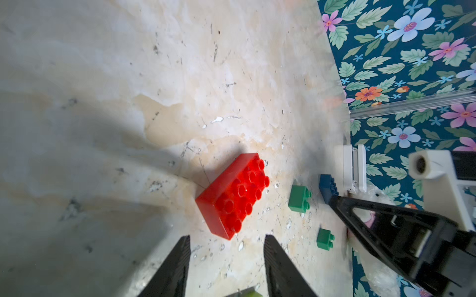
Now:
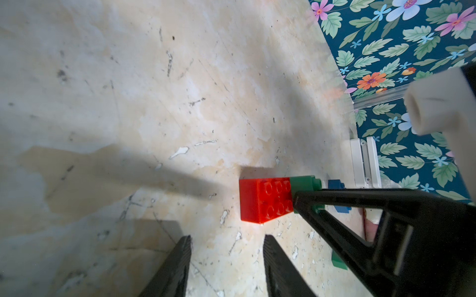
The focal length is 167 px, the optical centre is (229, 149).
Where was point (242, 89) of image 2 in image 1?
[261, 81]
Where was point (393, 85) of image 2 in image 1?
[387, 100]
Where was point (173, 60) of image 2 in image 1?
[218, 49]
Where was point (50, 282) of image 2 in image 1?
[144, 183]
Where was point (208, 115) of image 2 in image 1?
[237, 97]
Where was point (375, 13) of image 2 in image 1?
[378, 32]
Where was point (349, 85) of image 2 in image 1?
[347, 96]
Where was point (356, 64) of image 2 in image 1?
[356, 77]
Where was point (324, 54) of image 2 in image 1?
[328, 63]
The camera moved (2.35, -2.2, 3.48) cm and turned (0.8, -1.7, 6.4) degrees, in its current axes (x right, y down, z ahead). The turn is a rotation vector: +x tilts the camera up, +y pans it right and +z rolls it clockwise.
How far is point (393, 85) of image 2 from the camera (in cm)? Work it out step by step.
In image 1: (387, 100)
Lens distortion: small
Without the rotation = (387, 100) rotated by (-0.8, 1.7, -6.4) degrees = (389, 83)
Parallax in x = 389 - 393 = -4 px, too small to triangulate
Depth by eye ~ 66.5 cm
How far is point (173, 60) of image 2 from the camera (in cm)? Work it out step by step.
In image 1: (218, 49)
Lens distortion: small, but non-square pixels can throw off triangulation
Depth by eye ~ 11.4 cm
